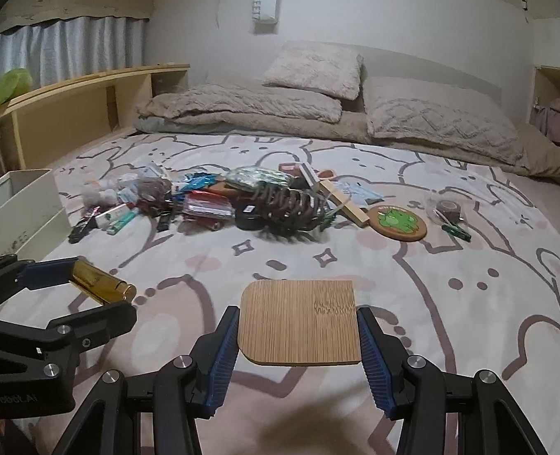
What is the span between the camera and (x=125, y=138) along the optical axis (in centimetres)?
84.0

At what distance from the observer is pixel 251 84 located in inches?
35.96

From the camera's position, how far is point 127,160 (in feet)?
2.126

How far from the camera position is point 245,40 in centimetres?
104.9

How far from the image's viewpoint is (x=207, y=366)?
0.240ft

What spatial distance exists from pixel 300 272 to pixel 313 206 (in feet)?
0.324

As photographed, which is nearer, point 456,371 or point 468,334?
point 456,371

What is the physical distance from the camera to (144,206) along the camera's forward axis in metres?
0.409

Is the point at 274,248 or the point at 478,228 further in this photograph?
the point at 478,228

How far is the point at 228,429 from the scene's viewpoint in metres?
0.127

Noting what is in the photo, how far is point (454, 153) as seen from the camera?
70.1 centimetres

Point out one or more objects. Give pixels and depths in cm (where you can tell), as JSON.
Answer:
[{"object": "round green coaster", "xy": [399, 222], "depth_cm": 34.9}, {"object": "wooden block", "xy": [345, 203], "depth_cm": 36.7}, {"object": "tape roll", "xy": [450, 210], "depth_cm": 35.7}, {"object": "flat bamboo board", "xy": [299, 321], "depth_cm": 10.7}, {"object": "white box", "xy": [16, 208]}]

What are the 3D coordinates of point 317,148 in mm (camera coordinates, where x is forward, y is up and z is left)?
(681, 222, -101)

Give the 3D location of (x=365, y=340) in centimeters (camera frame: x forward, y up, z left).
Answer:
(9.2, -4.6, -3.4)

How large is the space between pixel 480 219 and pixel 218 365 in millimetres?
498

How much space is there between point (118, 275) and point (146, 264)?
40 mm

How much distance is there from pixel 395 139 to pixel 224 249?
72.9cm

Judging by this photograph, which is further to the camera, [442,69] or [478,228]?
[442,69]
